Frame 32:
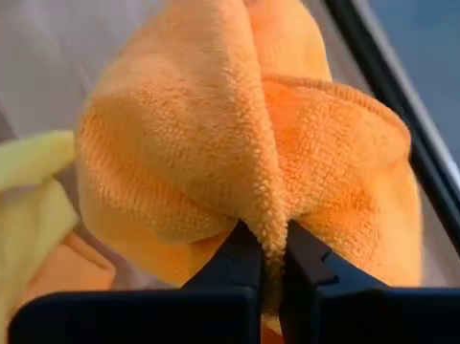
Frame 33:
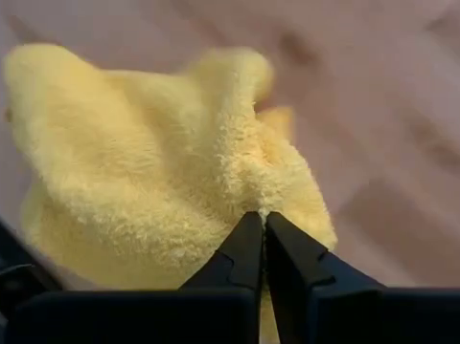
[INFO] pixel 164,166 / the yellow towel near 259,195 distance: 0.051m
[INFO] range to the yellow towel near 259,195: 0.116m
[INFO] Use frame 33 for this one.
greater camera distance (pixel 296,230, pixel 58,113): pixel 58,113
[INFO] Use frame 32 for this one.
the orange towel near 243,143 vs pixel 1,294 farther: pixel 1,294
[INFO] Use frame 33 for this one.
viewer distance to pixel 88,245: 0.139m
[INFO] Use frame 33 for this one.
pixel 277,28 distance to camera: 0.227m
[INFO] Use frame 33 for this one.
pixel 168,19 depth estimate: 0.236m
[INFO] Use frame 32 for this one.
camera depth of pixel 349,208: 0.099m
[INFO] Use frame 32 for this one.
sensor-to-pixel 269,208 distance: 0.083m
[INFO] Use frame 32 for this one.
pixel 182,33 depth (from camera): 0.113m
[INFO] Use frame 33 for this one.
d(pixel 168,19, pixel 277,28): 0.083m
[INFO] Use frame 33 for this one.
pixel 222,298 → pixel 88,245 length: 0.122m
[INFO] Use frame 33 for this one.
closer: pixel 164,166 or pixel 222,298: pixel 222,298
